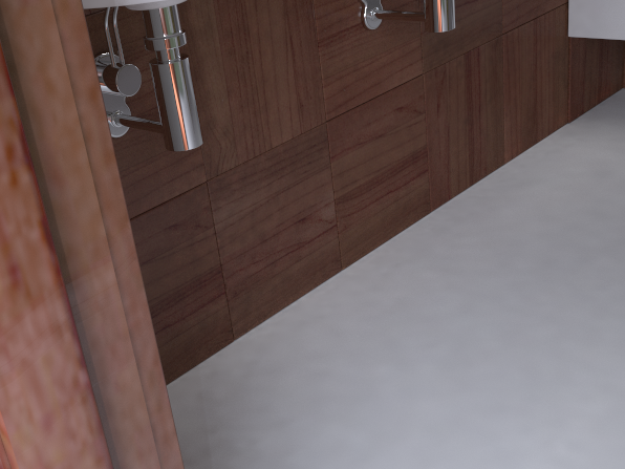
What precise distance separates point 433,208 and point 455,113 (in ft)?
0.70

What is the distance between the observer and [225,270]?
64.8 inches

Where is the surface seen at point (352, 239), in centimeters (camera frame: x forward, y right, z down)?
(191, 8, 1)

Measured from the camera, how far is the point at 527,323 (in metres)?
1.65

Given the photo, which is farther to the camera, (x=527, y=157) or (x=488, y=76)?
(x=527, y=157)

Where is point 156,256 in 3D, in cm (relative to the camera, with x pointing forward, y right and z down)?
(151, -26, 4)

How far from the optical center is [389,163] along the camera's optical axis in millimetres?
1957

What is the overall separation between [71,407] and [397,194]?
1.50m

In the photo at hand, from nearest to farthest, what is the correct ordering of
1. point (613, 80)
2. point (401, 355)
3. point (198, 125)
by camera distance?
point (198, 125) < point (401, 355) < point (613, 80)

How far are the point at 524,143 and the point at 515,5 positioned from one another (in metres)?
0.35

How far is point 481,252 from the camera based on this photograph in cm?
192

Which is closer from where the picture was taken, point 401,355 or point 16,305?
point 16,305

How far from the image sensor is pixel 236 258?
166cm

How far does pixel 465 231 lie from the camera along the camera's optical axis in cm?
202

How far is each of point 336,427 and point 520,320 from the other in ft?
1.40

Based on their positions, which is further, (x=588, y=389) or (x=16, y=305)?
(x=588, y=389)

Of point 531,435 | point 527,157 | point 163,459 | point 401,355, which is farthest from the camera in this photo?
point 527,157

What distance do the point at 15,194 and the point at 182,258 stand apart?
42.1 inches

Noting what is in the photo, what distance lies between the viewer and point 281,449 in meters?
1.40

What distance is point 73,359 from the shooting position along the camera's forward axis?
0.55 m

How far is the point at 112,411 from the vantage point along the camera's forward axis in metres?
0.62

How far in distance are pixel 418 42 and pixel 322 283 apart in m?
0.54

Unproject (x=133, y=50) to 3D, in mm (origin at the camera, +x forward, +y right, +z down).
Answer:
(1396, -268, -275)
